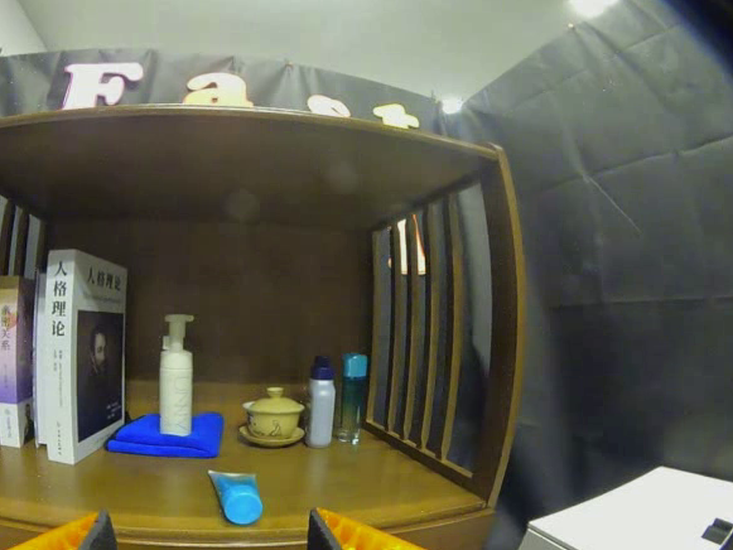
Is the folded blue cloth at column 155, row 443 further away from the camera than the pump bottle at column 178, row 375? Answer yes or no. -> No
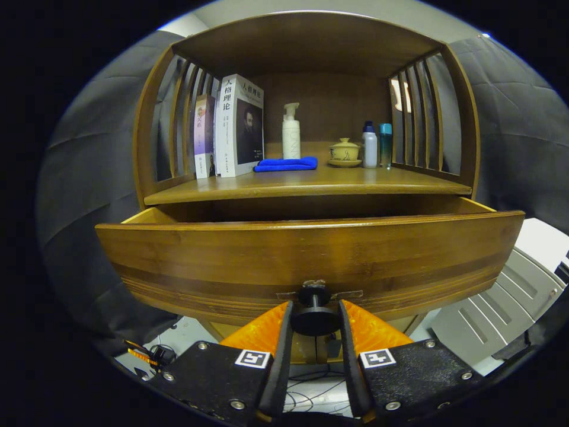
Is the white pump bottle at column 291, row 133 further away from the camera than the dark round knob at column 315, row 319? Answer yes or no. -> Yes
